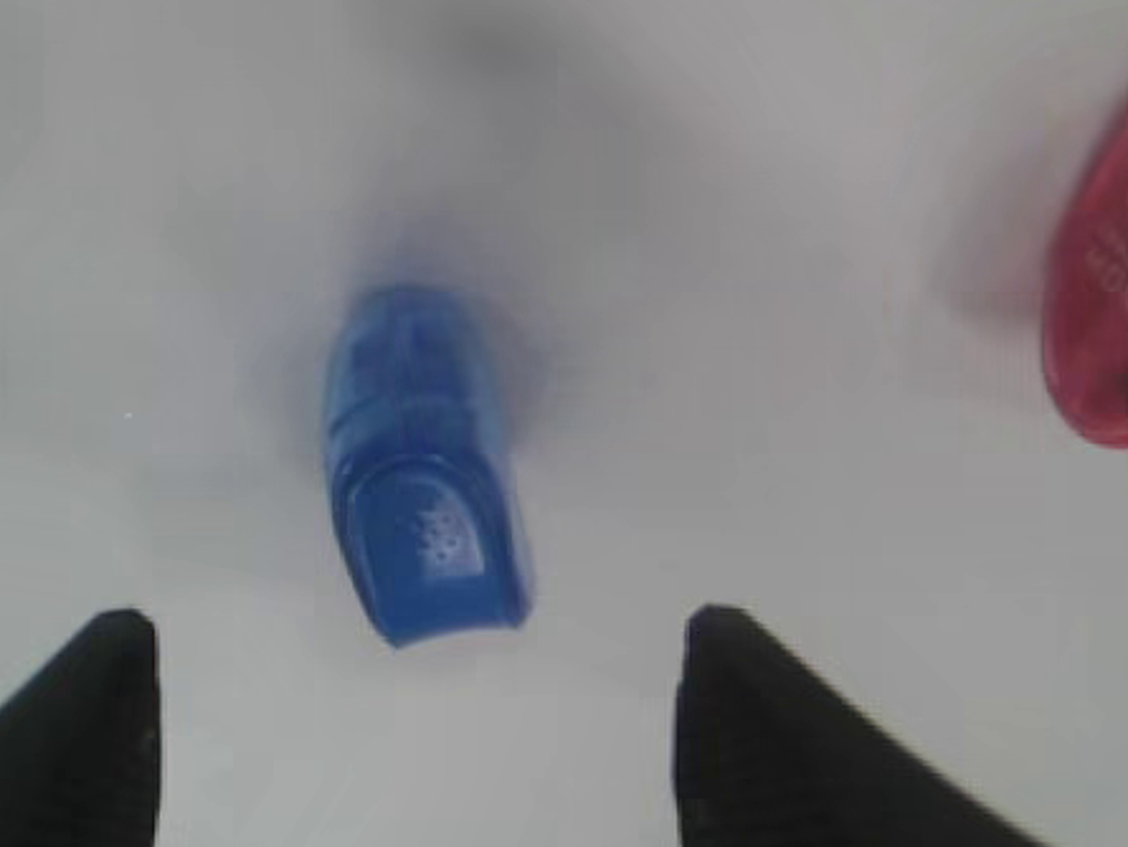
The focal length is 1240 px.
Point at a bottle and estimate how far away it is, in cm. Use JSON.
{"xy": [422, 495], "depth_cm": 12.6}
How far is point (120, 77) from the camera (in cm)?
14.2
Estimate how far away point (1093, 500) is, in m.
0.17
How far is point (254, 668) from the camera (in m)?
0.18
